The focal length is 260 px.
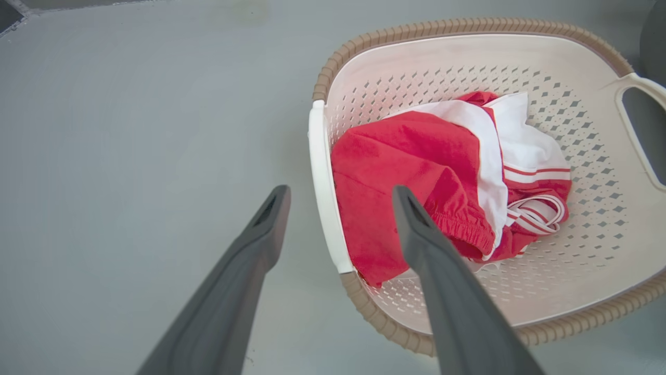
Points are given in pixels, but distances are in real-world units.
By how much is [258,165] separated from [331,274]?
147mm

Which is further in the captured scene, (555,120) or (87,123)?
(87,123)

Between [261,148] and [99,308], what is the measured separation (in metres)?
0.23

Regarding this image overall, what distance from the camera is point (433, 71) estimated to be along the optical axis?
0.776ft

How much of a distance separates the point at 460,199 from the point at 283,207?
0.567 feet

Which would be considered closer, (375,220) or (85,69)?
(375,220)

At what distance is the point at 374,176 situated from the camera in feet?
0.68

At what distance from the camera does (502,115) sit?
266 mm

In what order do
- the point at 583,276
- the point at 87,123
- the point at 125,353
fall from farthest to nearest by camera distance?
the point at 87,123, the point at 125,353, the point at 583,276

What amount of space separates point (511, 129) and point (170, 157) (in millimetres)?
379

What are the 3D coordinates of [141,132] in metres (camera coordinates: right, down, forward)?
(-0.225, -0.054, 0.292)

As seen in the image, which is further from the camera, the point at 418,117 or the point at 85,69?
the point at 85,69

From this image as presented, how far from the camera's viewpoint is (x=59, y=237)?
257 mm

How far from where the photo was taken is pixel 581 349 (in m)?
0.27

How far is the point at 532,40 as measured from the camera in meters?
0.22

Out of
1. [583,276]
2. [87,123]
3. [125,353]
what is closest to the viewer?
[583,276]

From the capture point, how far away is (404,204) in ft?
0.30

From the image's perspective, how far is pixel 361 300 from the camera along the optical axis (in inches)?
5.44

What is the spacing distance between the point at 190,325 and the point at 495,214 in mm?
256

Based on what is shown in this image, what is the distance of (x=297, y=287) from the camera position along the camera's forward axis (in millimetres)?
265

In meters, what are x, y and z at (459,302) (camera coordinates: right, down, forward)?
(0.031, 0.030, 0.061)

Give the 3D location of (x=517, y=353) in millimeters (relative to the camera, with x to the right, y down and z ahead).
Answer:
(38, 36, 49)

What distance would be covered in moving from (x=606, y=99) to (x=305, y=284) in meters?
0.32
